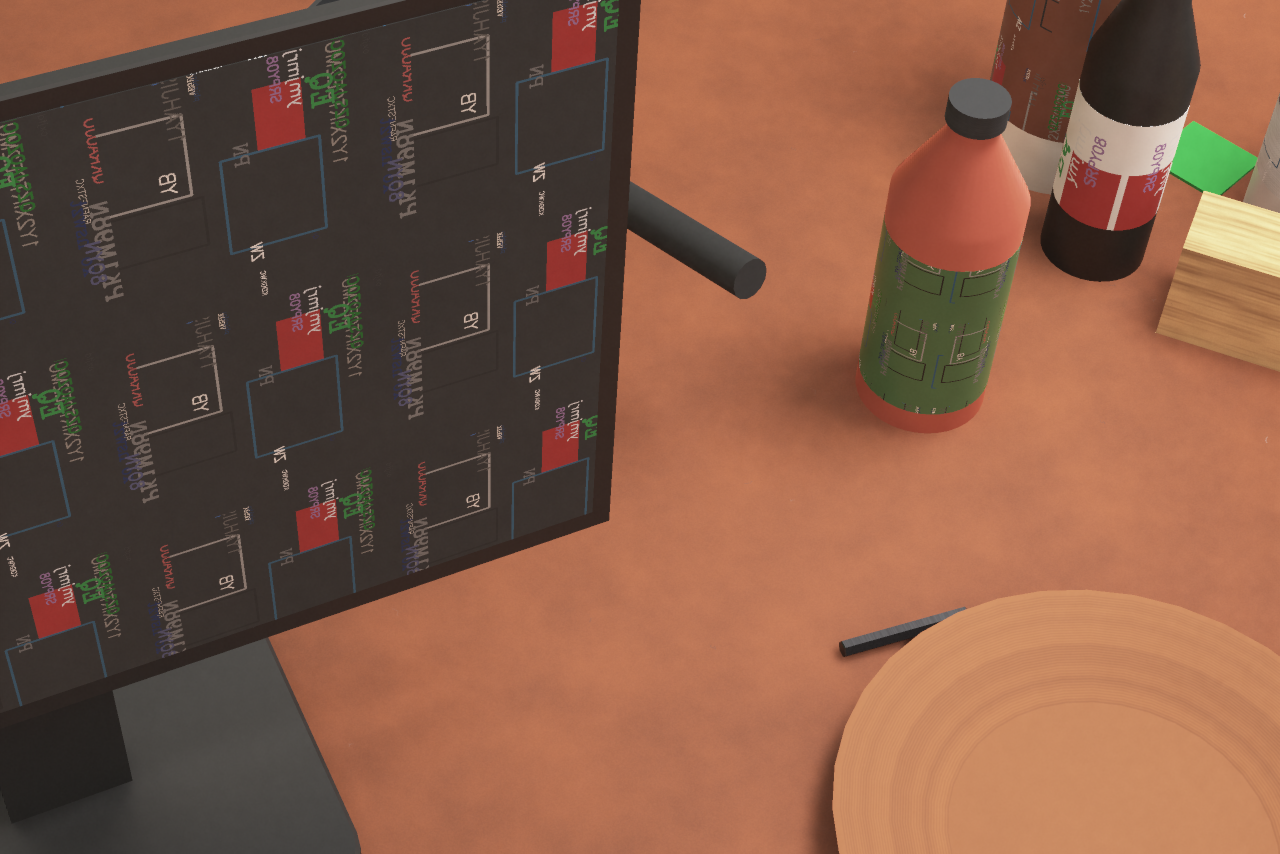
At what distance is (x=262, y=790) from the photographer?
99.4 centimetres

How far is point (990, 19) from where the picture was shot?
1414 millimetres

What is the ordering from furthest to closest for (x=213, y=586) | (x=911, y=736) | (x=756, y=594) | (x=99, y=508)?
(x=756, y=594) > (x=911, y=736) > (x=213, y=586) > (x=99, y=508)

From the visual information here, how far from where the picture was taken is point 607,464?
0.970 m

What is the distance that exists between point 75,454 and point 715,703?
1.179 feet

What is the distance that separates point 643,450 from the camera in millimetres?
1154

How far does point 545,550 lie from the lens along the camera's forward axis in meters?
1.107

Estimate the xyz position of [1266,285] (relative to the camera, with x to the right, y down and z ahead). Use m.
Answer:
(0.335, -0.076, 1.178)

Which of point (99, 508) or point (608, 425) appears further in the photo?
point (608, 425)

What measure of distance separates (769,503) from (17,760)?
397 millimetres

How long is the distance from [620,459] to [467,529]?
205 millimetres

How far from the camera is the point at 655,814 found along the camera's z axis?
39.66 inches

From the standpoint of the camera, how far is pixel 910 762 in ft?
3.346

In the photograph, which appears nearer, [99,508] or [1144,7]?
[99,508]

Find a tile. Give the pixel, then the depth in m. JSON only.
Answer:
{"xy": [1209, 160], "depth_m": 1.329}

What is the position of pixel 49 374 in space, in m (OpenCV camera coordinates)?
(-0.209, -0.019, 0.783)

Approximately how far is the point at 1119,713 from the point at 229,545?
435 millimetres

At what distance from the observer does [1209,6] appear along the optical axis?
1.435 meters
